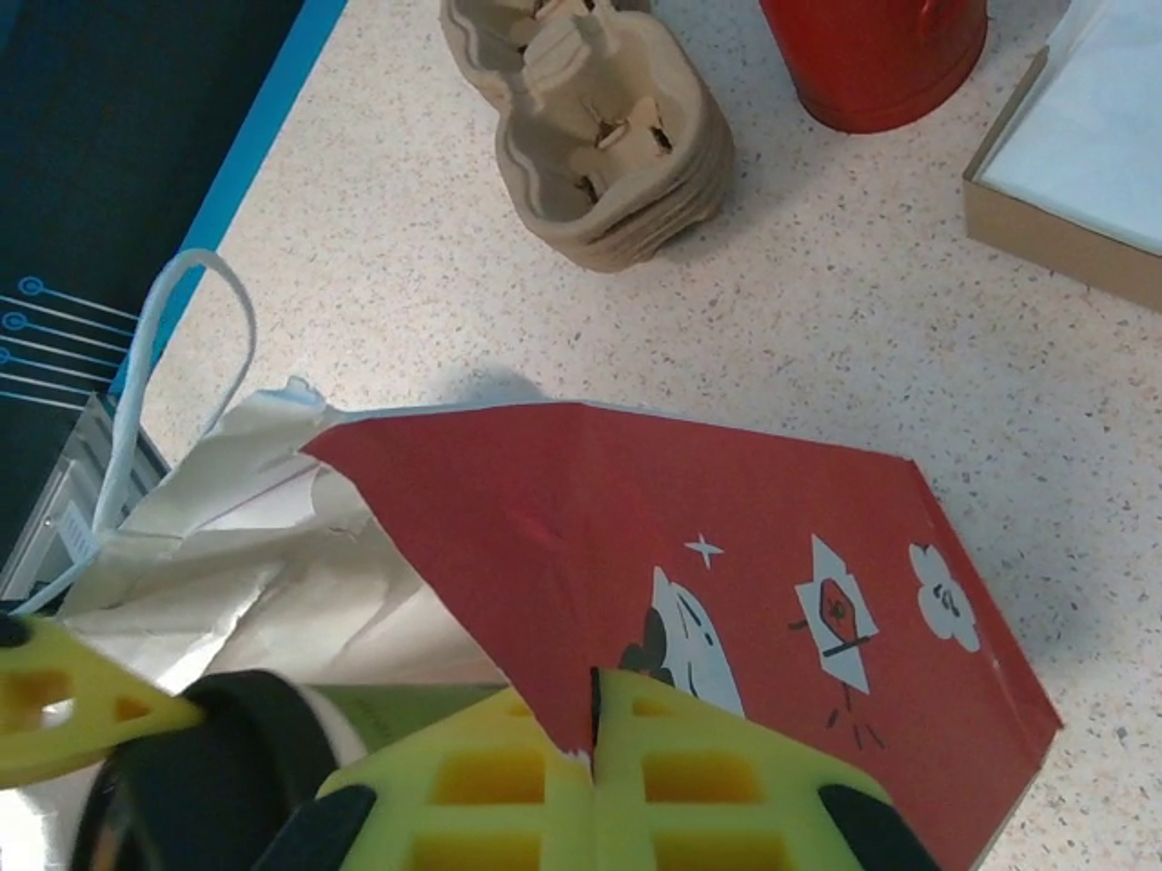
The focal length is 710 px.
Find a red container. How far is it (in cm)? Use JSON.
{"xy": [876, 55], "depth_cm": 30.5}
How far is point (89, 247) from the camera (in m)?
0.645
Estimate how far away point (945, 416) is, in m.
0.321
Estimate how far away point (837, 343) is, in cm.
35.0
